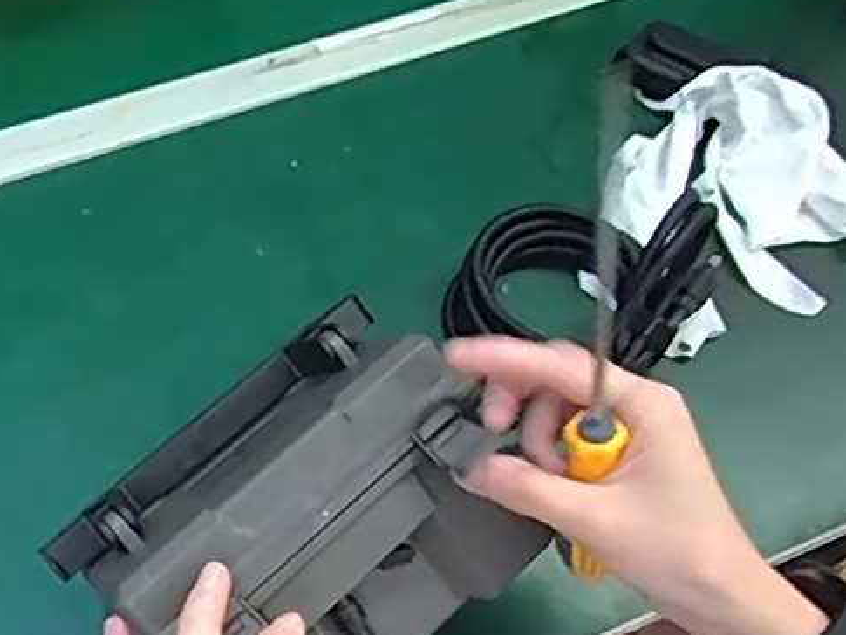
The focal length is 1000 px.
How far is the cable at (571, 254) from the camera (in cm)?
55.3
